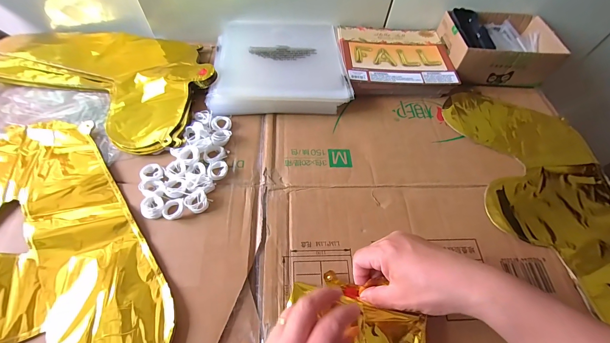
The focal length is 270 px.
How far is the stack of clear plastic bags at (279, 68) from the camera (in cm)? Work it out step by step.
Opposite edges: (205, 97), (353, 96)
Actual size ≈ 26.1 cm
Size in pixels = sqrt((353 - 205)^2 + (97 - 96)^2) = 148 px
Distance from the camera = focal length * actual size / size in pixels = 270 * 26.1 / 148 = 47.6 cm
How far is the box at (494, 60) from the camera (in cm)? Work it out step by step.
Opposite edges: (446, 46), (570, 51)
Actual size ≈ 22.9 cm
Size in pixels = sqrt((570 - 446)^2 + (51 - 46)^2) = 124 px
Distance from the camera = focal length * actual size / size in pixels = 270 * 22.9 / 124 = 49.9 cm
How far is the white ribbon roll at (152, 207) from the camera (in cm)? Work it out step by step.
Opposite edges: (153, 195), (153, 219)
Actual size ≈ 3.1 cm
Size in pixels = 219 - 195 = 24 px
Distance from the camera = focal length * actual size / size in pixels = 270 * 3.1 / 24 = 34.9 cm
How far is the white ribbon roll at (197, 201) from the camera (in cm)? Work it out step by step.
Opposite edges: (184, 205), (204, 192)
Actual size ≈ 3.1 cm
Size in pixels = sqrt((204 - 184)^2 + (205 - 192)^2) = 24 px
Distance from the camera = focal length * actual size / size in pixels = 270 * 3.1 / 24 = 34.9 cm
